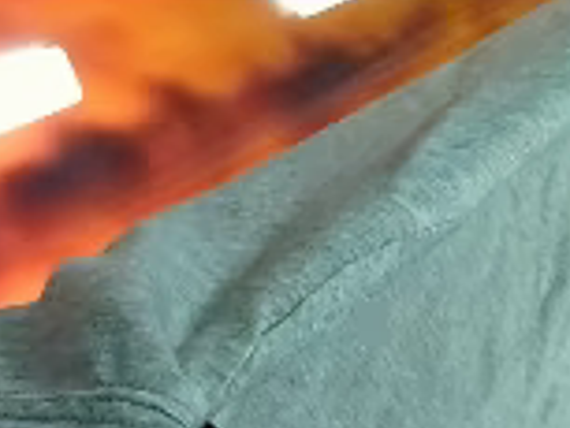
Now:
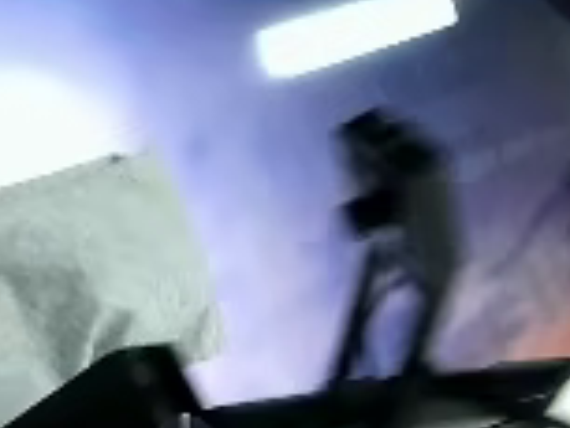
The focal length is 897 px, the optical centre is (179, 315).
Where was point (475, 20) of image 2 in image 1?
out of view
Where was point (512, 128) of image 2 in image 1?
out of view
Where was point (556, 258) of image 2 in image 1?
out of view
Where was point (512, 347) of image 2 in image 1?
out of view
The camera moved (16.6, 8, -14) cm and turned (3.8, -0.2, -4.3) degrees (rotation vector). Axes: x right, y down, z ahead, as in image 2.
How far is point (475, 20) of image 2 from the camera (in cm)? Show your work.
In image 1: out of view, so can't triangulate
Depth ≈ 75.6 cm
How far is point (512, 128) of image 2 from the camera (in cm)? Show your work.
In image 1: out of view, so can't triangulate
Depth ≈ 77.6 cm
